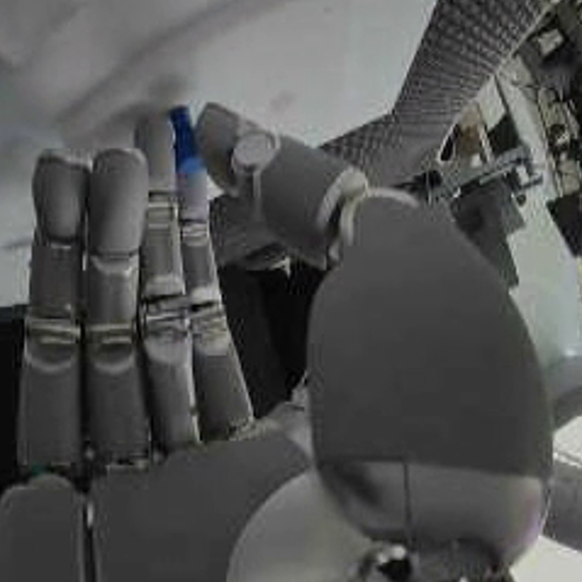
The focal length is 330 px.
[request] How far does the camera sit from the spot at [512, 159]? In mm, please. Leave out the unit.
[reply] 1085
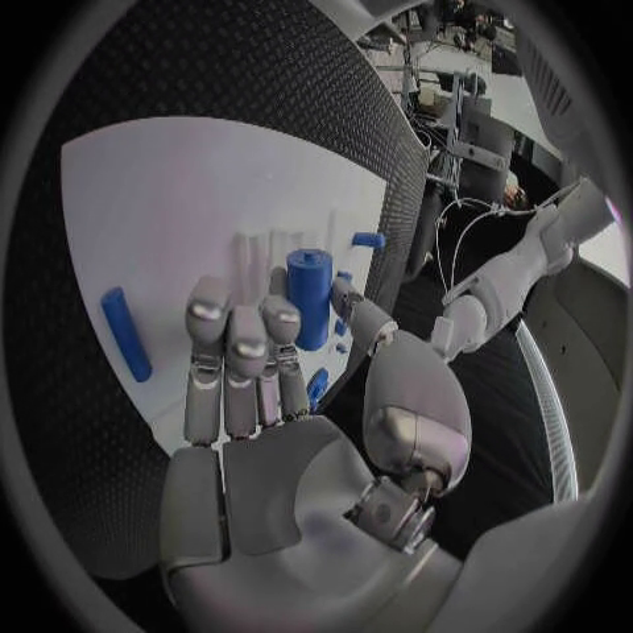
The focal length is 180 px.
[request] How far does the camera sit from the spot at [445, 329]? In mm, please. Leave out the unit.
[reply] 270
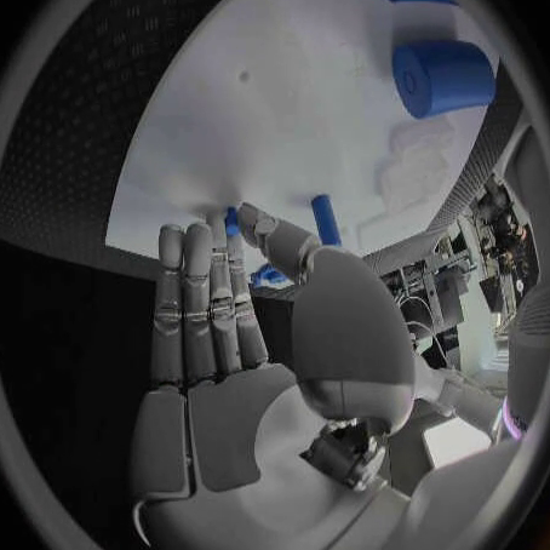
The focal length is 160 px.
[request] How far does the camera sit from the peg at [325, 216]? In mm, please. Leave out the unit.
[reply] 125
